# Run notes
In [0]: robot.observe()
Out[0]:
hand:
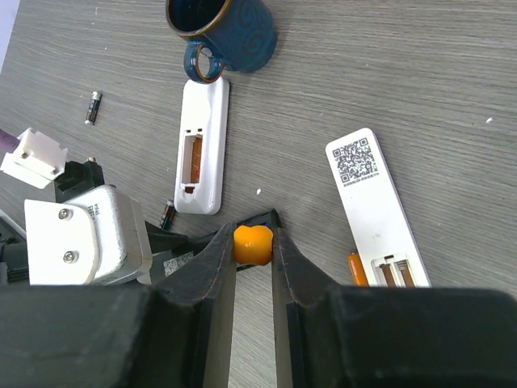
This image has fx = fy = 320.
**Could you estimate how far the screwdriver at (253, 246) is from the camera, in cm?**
12.6 cm from the camera.

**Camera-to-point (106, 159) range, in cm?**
Roughly 38.8 cm.

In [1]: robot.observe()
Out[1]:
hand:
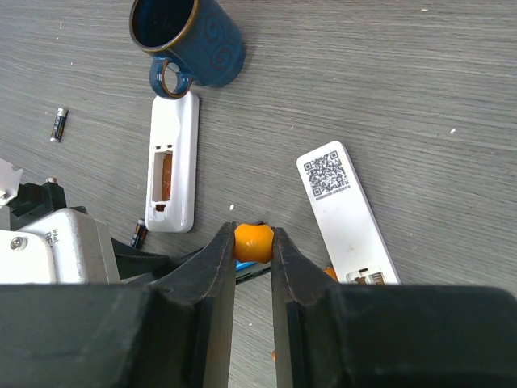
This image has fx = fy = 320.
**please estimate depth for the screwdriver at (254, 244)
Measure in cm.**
Around 12.5 cm.

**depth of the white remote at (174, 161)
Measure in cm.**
28.0 cm, roughly.

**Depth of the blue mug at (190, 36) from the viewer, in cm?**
Maybe 21.7 cm.

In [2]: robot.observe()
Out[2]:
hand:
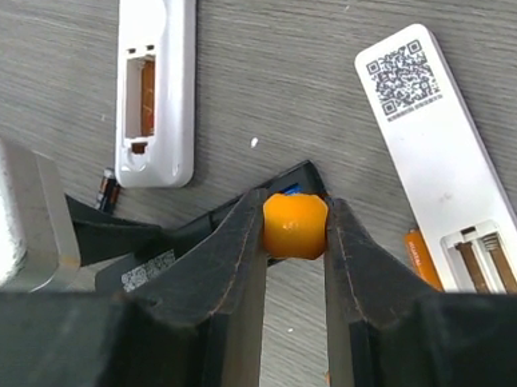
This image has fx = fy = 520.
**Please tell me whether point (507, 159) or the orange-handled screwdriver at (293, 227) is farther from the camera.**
My answer is point (507, 159).

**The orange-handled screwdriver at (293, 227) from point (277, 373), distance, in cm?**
Close to 16.6 cm.

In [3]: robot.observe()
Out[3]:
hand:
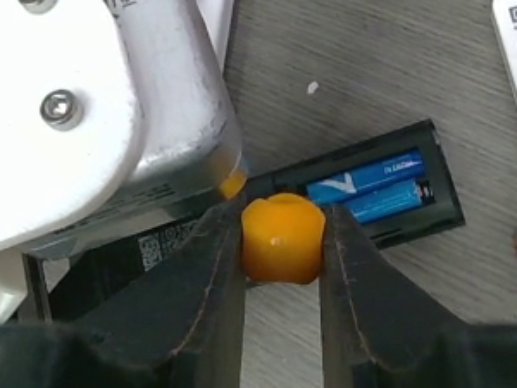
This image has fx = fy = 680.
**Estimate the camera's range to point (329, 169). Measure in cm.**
Around 24.4 cm.

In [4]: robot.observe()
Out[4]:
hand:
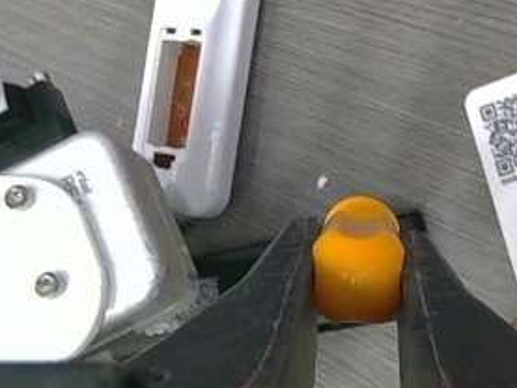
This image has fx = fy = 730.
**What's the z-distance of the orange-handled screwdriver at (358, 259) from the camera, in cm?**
The depth is 11.9 cm.

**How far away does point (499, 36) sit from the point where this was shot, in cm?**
Its depth is about 25.7 cm.

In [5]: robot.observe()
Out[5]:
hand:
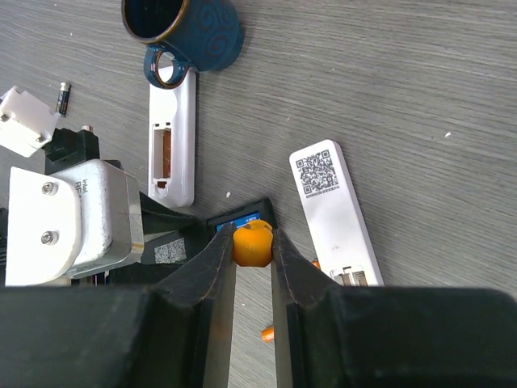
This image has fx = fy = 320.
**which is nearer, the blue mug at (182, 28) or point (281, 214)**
The blue mug at (182, 28) is closer.

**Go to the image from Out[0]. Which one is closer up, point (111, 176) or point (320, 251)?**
The closer one is point (320, 251).

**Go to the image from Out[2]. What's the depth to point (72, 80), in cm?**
Maybe 35.1 cm.

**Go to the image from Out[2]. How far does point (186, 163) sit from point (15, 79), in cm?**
Approximately 17.9 cm.

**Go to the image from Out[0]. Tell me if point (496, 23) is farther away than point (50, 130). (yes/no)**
no

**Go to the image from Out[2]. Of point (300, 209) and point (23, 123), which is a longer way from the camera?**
Point (23, 123), I'd say.

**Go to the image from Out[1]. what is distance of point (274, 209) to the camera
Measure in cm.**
It's 25.5 cm away.

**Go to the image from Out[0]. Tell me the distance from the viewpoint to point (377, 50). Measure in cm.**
23.9 cm or so.

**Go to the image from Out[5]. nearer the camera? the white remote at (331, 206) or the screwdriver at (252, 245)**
The screwdriver is closest.

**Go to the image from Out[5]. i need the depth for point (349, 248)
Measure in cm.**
About 21.1 cm.

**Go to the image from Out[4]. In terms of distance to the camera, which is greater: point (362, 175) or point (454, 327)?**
Point (362, 175) is deeper.

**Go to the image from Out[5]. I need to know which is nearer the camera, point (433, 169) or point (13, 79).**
point (433, 169)

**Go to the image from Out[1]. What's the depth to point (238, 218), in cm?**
The depth is 26.9 cm.

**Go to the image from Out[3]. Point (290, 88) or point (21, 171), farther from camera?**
My answer is point (290, 88).

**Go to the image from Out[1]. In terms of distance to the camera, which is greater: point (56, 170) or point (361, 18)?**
Point (56, 170) is the farther one.

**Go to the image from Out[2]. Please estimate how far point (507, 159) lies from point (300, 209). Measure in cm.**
~12.7 cm

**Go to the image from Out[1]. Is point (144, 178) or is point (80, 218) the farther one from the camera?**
I think point (144, 178).

